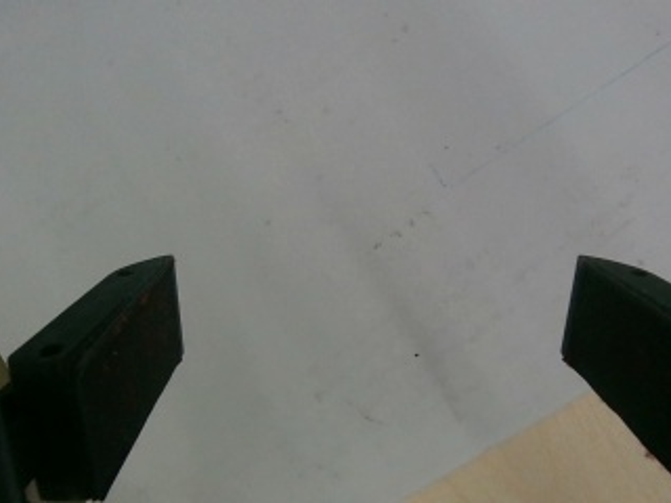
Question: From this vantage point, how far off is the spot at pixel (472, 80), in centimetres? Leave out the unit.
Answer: 23.0

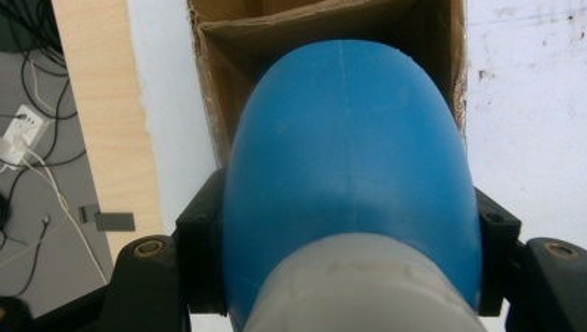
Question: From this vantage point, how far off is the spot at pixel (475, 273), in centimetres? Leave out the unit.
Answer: 7.3

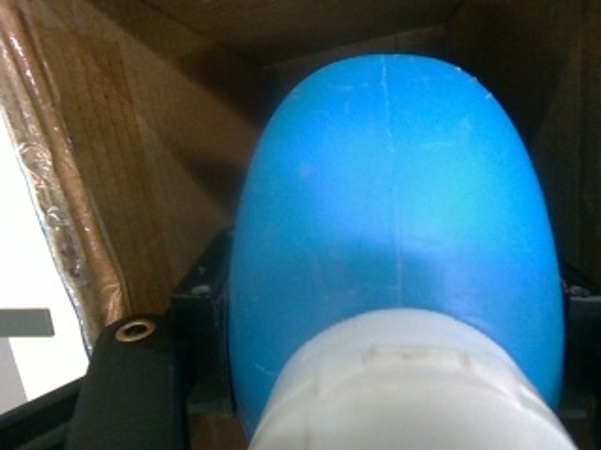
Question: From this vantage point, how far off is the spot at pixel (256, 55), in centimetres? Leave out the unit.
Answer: 17.7

